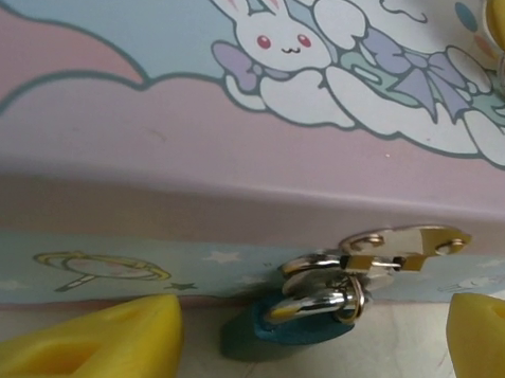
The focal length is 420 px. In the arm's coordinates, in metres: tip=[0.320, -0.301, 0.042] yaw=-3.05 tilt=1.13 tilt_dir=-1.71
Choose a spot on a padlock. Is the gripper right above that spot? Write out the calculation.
Padlock: at (305, 308)
Spot straight below the gripper: (315, 316)
Error right in the picture ≈ -0.004 m
Error up in the picture ≈ 0.000 m
Picture right, in the arm's axes = (cos(yaw), sin(yaw)) = (cos(-3.05), sin(-3.05)) = (-0.996, -0.091)
Picture up, in the arm's axes = (-sin(yaw), cos(yaw)) = (0.091, -0.996)
Move = error right × picture right + error up × picture up = -0.004 × (-0.996, -0.091) + 0.000 × (0.091, -0.996) = (0.004, 0.000) m
Goal = tip + move = (0.320, -0.301) + (0.004, 0.000) = (0.324, -0.301) m
Length of the move = √(0.004² + 0.000²) = 0.004 m
Lined up (within 0.02 m)? 0.004 < 0.02, so yes
